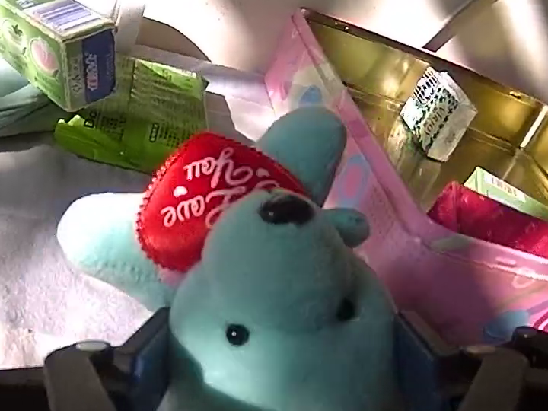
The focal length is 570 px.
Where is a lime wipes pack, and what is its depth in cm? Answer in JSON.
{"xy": [139, 123], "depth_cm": 29.6}
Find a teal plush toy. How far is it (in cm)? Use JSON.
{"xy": [284, 302], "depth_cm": 10.9}
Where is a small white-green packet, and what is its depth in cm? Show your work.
Position in the image: (440, 112)
Endpoints: (416, 149), (456, 82)
Size in the image = √((456 − 416)² + (149 − 82)²) = 78 px
Physical size ≈ 6.8 cm
Depth = focal length × physical size ÷ size in the image = 570 × 6.8 ÷ 78 = 49.7 cm
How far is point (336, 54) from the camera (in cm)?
49.4
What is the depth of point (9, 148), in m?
0.270
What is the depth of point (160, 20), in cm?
44.8
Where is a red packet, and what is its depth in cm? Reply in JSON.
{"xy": [501, 226], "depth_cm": 31.0}
